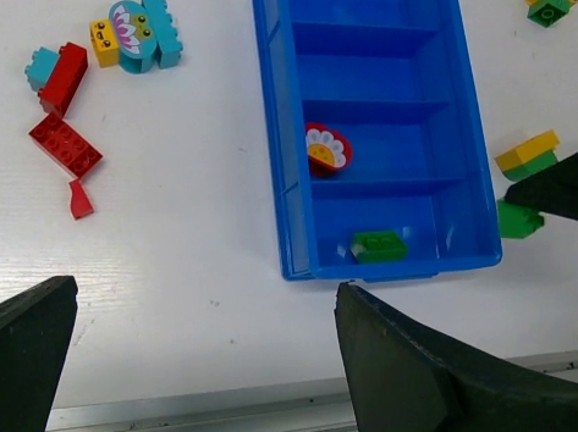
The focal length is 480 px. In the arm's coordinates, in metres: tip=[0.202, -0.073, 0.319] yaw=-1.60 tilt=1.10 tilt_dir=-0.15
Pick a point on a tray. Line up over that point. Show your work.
Tray: pixel (274, 159)
Where the gripper would land: (140, 320)
Offset right in the picture: about 0.128 m
Offset up in the picture: about 0.166 m
Picture right, in the arm's axes = (cos(yaw), sin(yaw)) = (cos(-1.60), sin(-1.60)) = (-0.029, -1.000)
Picture up, in the arm's axes = (-sin(yaw), cos(yaw)) = (1.000, -0.029)
Move = offset right * picture right + offset up * picture up = 0.128 * (-0.029, -1.000) + 0.166 * (1.000, -0.029) = (0.162, -0.133) m
Target = tip + move = (0.202, -0.073) + (0.162, -0.133) = (0.364, -0.206) m
Distance to move = sqrt(0.162^2 + (-0.133)^2) = 0.210 m
Already lined up (within 0.02 m)? 0.210 >= 0.02, so no
